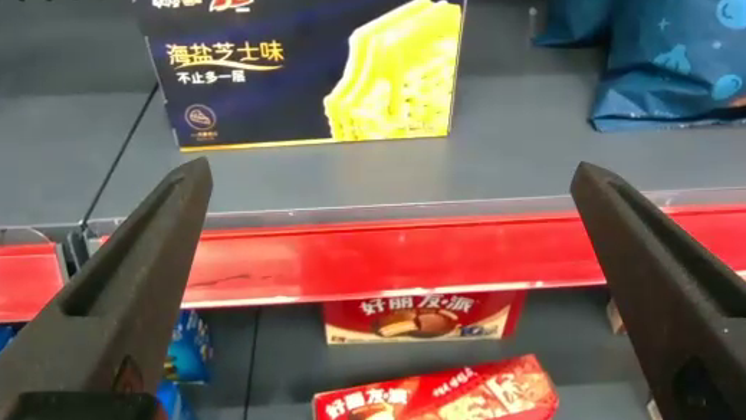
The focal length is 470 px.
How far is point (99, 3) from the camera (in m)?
0.450
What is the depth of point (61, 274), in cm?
23.7
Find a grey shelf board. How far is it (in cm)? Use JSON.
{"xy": [502, 163], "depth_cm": 25.4}
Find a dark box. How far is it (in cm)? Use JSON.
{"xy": [301, 29], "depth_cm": 23.0}
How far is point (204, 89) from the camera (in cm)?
24.8
